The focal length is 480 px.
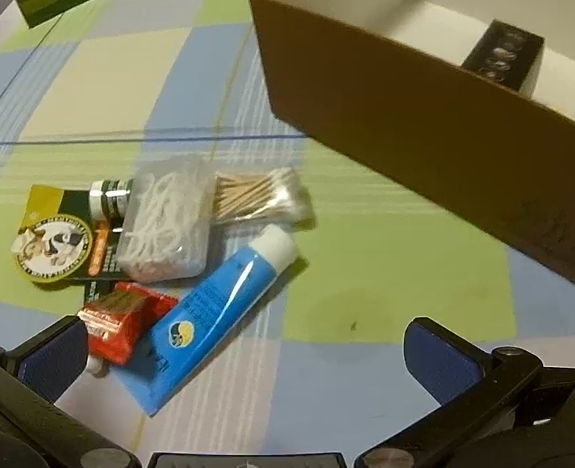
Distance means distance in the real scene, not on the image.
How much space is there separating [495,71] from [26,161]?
411 millimetres

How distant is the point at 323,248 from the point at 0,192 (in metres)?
0.302

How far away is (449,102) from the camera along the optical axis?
0.845 ft

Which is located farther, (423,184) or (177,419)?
(423,184)

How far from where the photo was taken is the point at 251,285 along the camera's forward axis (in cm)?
29.2

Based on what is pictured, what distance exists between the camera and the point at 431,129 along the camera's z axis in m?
0.283

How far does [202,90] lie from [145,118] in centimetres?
5.9

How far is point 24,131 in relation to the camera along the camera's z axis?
0.439 m

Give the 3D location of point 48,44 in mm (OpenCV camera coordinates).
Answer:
(-302, -238, 526)

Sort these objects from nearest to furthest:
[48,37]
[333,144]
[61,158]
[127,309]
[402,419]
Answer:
[402,419] → [127,309] → [333,144] → [61,158] → [48,37]

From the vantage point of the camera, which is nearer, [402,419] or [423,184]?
[402,419]

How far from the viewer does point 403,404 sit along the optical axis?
0.260 metres

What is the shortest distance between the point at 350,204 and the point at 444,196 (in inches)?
2.65

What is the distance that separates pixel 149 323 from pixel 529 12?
17.31 inches

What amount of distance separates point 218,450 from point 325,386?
72mm

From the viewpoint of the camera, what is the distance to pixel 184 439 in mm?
261

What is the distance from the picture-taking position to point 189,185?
0.322 metres

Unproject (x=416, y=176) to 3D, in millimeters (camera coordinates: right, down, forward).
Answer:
(90, -39, 327)

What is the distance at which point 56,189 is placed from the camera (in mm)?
369

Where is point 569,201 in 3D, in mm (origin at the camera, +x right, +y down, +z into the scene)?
(162, -16, 242)

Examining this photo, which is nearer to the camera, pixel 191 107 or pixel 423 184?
pixel 423 184

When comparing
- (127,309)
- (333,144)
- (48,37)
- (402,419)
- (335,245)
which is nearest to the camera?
(402,419)

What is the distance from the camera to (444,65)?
9.45 inches
